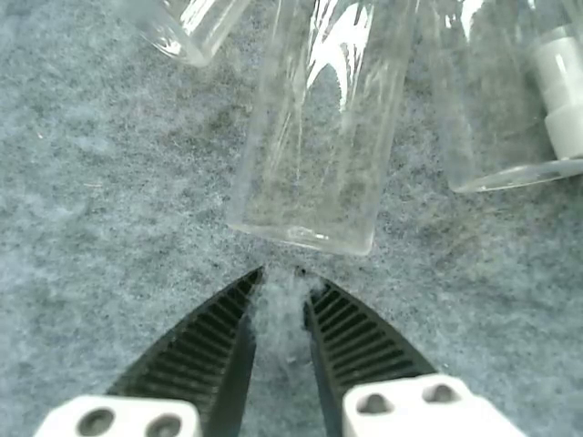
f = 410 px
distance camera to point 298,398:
5.3 in
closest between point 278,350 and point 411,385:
Point 411,385
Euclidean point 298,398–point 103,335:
2.7 in
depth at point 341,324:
4.2 in
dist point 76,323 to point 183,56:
3.9 in
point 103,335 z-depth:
5.5 in
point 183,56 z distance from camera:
5.8 in
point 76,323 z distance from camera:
5.5 in
